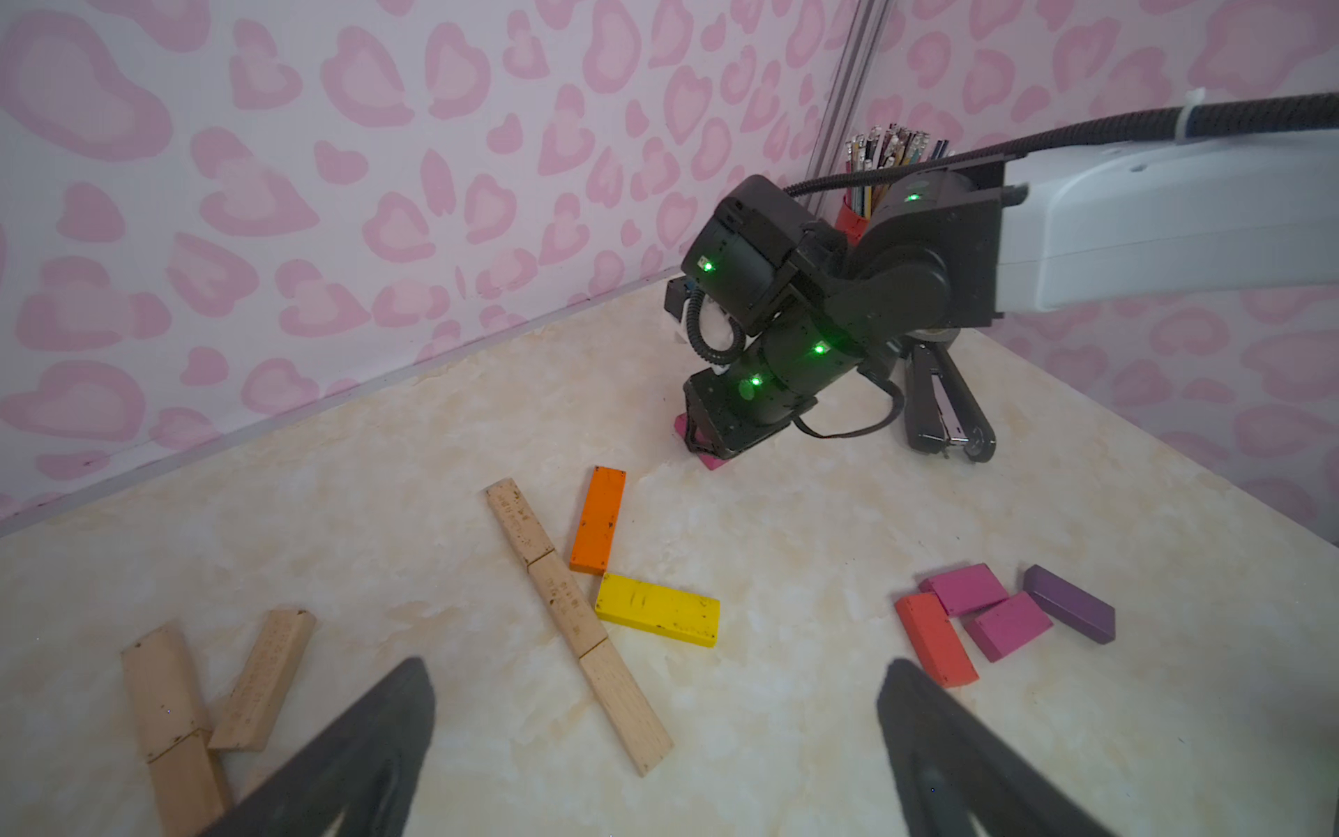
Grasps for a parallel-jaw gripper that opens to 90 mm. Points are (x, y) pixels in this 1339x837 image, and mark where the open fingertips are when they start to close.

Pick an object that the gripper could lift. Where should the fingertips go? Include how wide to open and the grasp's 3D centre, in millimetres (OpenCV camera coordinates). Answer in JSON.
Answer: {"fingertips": [[923, 566], [1011, 675]], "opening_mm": 87, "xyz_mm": [246, 150, 372]}

